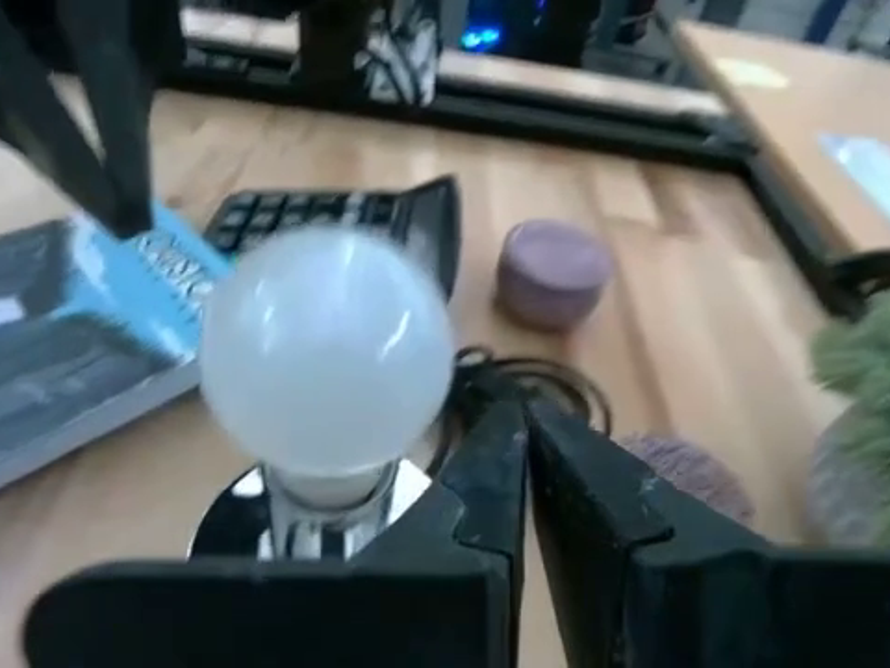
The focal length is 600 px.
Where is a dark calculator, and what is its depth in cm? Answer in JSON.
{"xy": [414, 216], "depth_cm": 34.7}
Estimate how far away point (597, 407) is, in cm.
31.1
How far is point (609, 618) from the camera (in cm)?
6.7
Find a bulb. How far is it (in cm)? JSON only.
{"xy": [327, 327], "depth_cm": 11.3}
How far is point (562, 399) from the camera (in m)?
0.311
